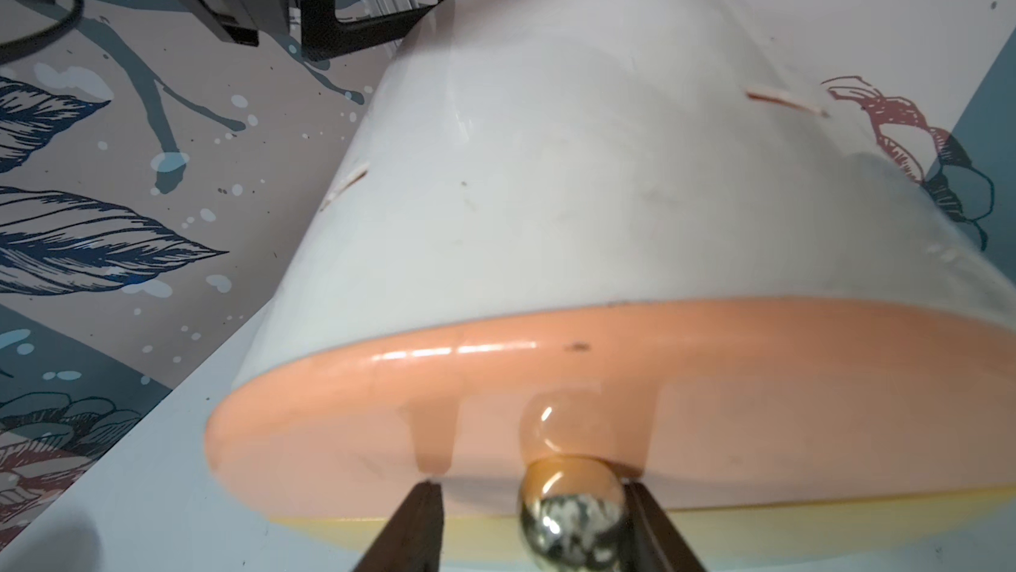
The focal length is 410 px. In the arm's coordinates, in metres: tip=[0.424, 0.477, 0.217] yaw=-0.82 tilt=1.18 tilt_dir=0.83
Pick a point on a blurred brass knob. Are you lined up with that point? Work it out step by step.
Blurred brass knob: at (571, 517)
Going straight down, the gripper lands at: (526, 502)
Error right in the picture ≈ 0.012 m
Error up in the picture ≈ -0.007 m
Picture right, in the arm's axes = (cos(yaw), sin(yaw)) = (cos(-0.82), sin(-0.82)) = (0.682, -0.731)
Picture up, in the arm's axes = (-sin(yaw), cos(yaw)) = (0.731, 0.682)
Move = error right * picture right + error up * picture up = 0.012 * (0.682, -0.731) + (-0.007) * (0.731, 0.682) = (0.003, -0.014) m
New position = tip + move = (0.424, 0.477) + (0.003, -0.014) = (0.427, 0.463) m
Distance to move = sqrt(0.003^2 + (-0.014)^2) = 0.014 m
Lined up (within 0.02 m)? 0.014 < 0.02, so yes
